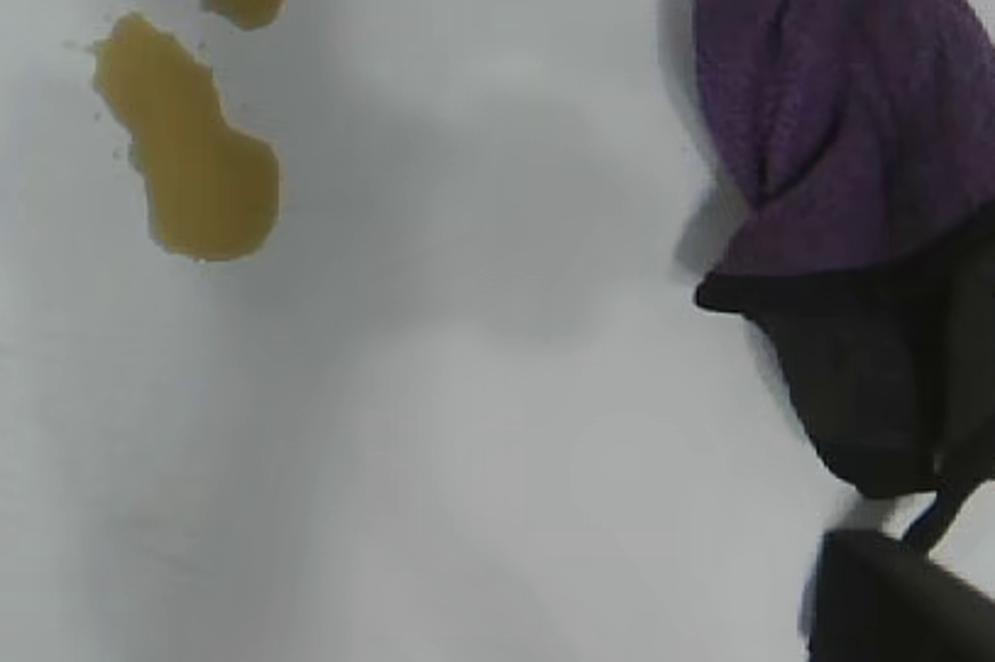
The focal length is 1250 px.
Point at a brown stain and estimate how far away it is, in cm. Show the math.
Location: (211, 177)
Edge pixels: (145, 17), (238, 256)
Apparent size = sqrt((238 - 145)^2 + (256 - 17)^2) = 256 px
Real size: about 7.2 cm
Distance from the camera = focal length * real size / apparent size = 1250 * 7.2 / 256 = 35.2 cm
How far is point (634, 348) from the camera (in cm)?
30.1
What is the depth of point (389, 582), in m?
0.321
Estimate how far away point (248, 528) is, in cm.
33.5
